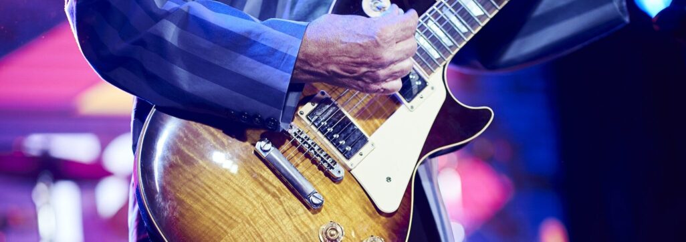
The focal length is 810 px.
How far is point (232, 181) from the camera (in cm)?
75.8
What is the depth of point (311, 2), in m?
0.902
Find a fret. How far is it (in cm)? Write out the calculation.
Pixel: (450, 26)
Endpoints: (432, 7), (466, 41)
Span in the image = sqrt((466 - 432)^2 + (41 - 7)^2) = 48 px
True span ≈ 5.3 cm
Depth = focal length * true span / span in the image = 810 * 5.3 / 48 = 89.4 cm
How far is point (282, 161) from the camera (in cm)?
77.4
